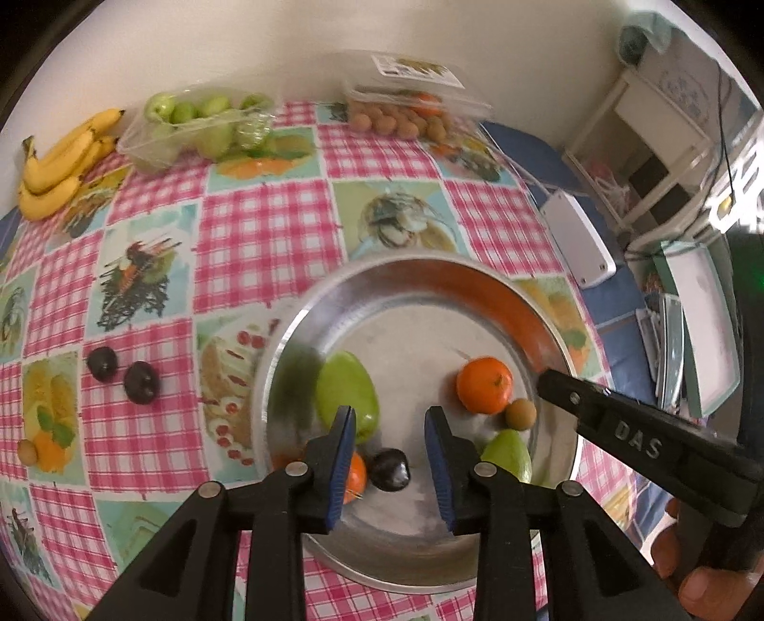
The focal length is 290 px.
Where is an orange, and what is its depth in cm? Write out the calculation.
Pixel: (483, 380)
Edges: (482, 413), (486, 356)
Apparent span = √((486 − 482)² + (413 − 356)²) = 57 px
Actual span ≈ 3.8 cm
Depth = focal length × actual span / apparent span = 290 × 3.8 / 57 = 19.3 cm
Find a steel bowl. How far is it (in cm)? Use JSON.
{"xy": [415, 313], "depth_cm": 21.8}
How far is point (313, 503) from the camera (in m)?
0.068
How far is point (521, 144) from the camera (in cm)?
38.7
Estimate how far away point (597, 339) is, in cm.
26.3
